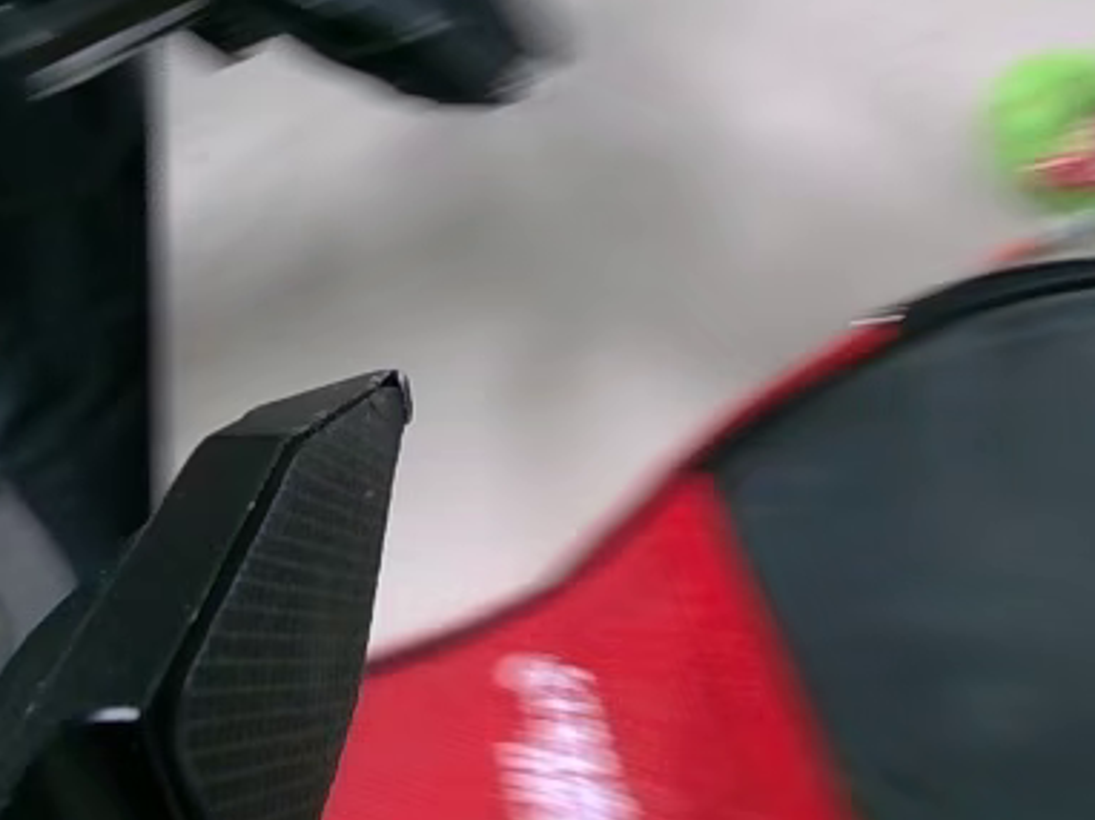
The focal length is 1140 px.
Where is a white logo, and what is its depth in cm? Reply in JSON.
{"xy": [568, 795], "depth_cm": 19.6}
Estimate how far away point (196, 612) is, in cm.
6.3
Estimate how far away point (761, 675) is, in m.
0.21
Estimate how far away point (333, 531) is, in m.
0.08
